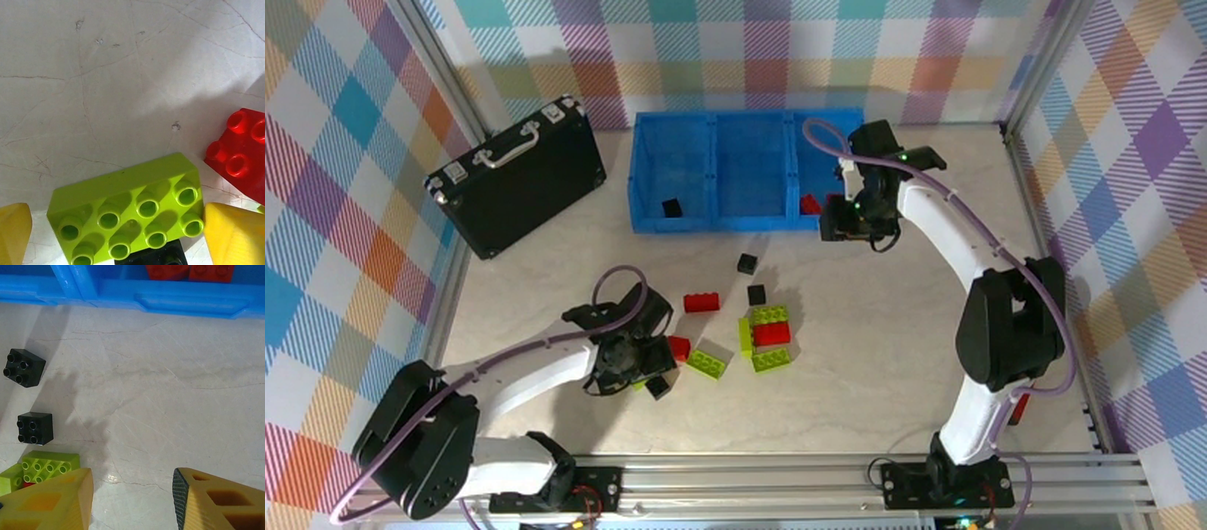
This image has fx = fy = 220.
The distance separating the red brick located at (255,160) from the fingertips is 0.059 meters.
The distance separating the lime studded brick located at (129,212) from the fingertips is 0.007 meters.
